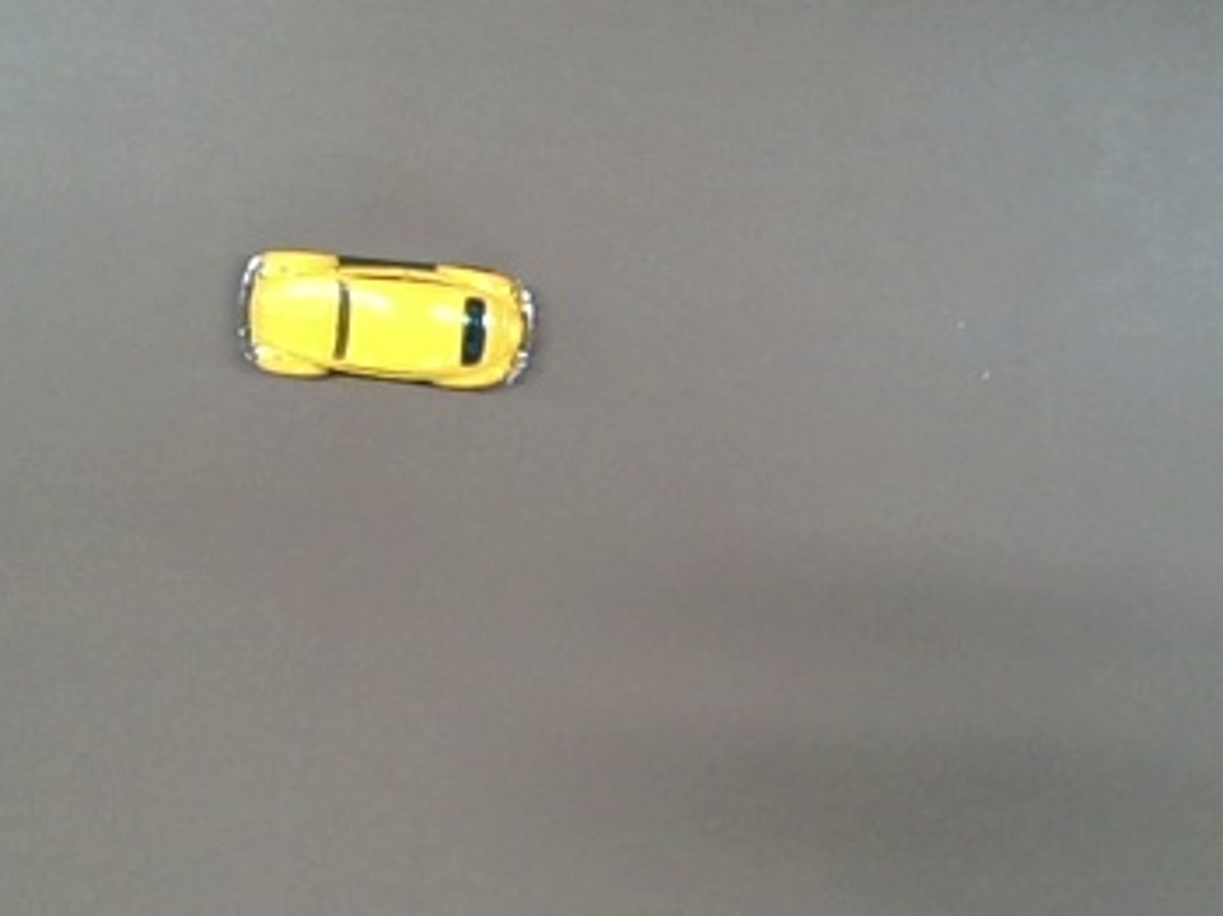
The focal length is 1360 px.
The maximum extent of the yellow beetle car located at (382, 319) is roughly 4.4 inches.
For the yellow beetle car located at (382, 319), the width is 1.7 inches.
